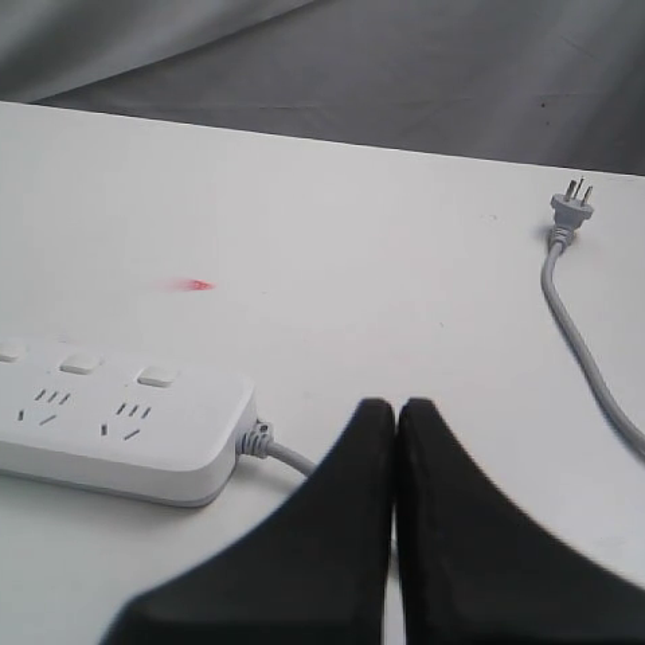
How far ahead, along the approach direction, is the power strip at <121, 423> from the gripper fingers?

16.5 centimetres along the approach axis.

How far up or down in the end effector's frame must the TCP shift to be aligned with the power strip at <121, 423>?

It's 8.8 centimetres down.

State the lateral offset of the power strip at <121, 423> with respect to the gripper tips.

Something like 12.1 centimetres to the left.

